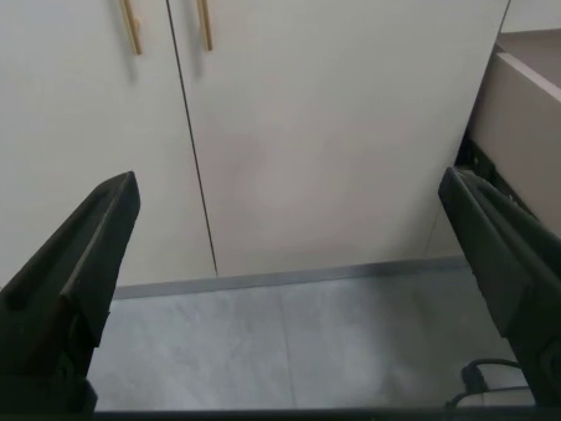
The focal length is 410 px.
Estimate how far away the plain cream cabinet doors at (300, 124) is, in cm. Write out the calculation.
True span ~ 39.0 cm
Edges: (192, 124), (464, 124)
Span in the image = 464 - 192 = 272 px
Distance = focal length * true span / span in the image = 410 * 39.0 / 272 = 58.8 cm
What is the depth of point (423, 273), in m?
0.883
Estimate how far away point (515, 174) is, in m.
0.524
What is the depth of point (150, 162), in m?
0.576
